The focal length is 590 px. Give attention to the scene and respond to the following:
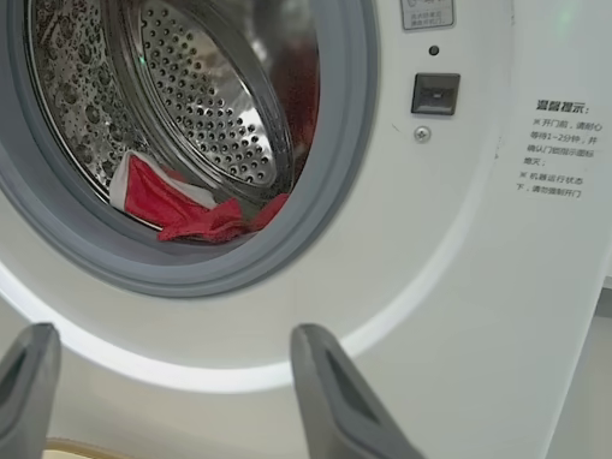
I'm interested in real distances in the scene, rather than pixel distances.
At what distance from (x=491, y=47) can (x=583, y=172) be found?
6.9 centimetres

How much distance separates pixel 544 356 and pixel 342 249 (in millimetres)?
118

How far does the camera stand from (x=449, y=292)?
1.126 feet

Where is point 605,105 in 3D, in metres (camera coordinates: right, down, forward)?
(0.121, -0.051, 0.289)

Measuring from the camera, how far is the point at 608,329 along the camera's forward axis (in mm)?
928

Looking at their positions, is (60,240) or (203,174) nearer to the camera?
(60,240)

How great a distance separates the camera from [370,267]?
369 mm

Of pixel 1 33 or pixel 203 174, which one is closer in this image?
pixel 1 33

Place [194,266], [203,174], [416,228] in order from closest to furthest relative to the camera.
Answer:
[416,228] → [194,266] → [203,174]

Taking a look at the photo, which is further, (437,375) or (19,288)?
(19,288)

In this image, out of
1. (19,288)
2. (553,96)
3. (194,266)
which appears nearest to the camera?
(553,96)

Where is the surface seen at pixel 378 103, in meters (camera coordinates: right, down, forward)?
(0.035, -0.064, 0.333)

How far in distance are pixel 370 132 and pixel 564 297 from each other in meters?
0.125

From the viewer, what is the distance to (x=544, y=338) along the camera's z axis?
0.338 m

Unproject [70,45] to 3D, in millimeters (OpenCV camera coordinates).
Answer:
(-253, -204, 626)

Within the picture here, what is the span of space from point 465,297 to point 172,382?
0.737 feet

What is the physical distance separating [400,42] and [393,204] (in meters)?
0.084

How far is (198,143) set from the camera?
740 mm

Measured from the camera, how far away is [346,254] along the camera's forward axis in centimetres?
37.1

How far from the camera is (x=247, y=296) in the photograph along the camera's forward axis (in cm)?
40.7

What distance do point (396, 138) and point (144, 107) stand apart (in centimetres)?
47.2

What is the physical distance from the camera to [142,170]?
501 mm

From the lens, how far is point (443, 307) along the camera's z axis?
1.138ft
